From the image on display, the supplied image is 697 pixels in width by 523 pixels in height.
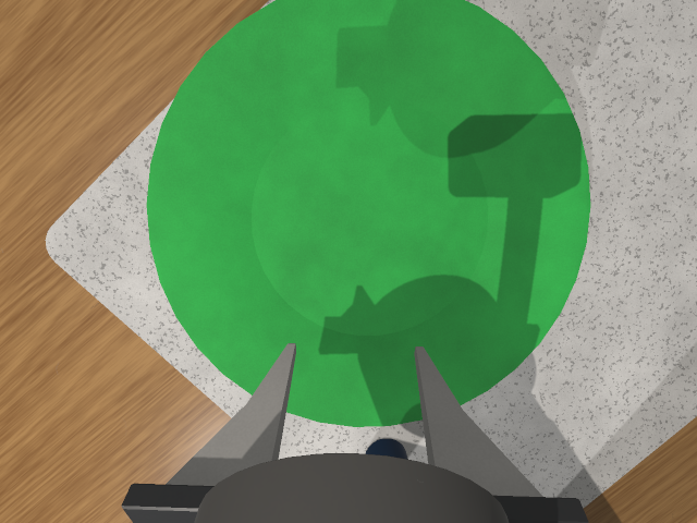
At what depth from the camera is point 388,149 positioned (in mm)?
231

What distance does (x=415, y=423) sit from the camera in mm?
268

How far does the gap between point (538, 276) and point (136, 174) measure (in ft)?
0.82

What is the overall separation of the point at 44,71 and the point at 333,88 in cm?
16.3

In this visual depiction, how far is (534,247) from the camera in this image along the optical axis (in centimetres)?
23.7

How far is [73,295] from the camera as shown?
0.24 m

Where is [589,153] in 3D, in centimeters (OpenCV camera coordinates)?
(15.0, -6.7, 24.2)

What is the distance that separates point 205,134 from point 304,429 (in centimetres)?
19.7

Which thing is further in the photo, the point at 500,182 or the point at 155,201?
the point at 500,182

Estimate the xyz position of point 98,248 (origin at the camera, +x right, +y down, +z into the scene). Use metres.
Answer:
(-0.152, -0.008, 0.237)

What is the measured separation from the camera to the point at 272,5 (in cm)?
20.0

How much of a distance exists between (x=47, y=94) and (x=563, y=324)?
1.134 feet

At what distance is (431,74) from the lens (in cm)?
22.0

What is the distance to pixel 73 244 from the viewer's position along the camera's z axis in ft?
0.77

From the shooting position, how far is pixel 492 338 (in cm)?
24.4

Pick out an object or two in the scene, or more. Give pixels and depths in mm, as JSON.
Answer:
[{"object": "plate", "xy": [368, 203], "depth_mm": 236}]

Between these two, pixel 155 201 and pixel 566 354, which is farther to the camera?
pixel 566 354
